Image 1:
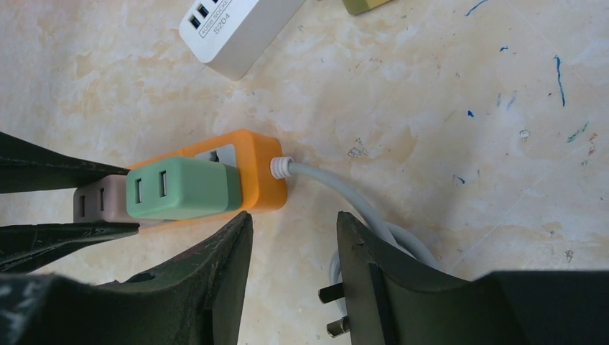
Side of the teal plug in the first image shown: left.
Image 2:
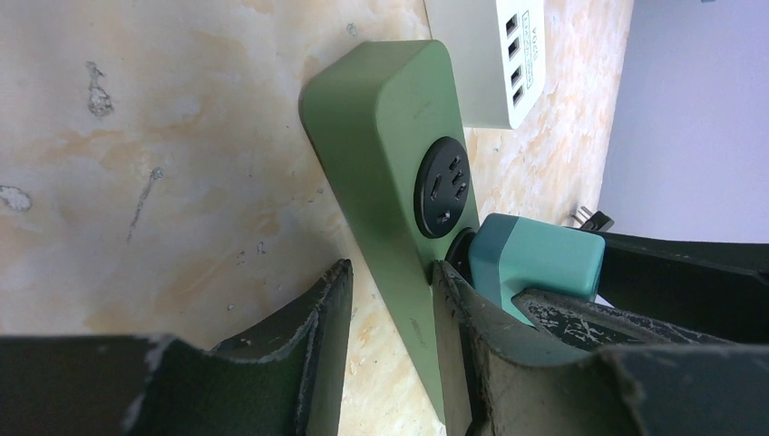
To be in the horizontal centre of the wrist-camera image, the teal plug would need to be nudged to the left.
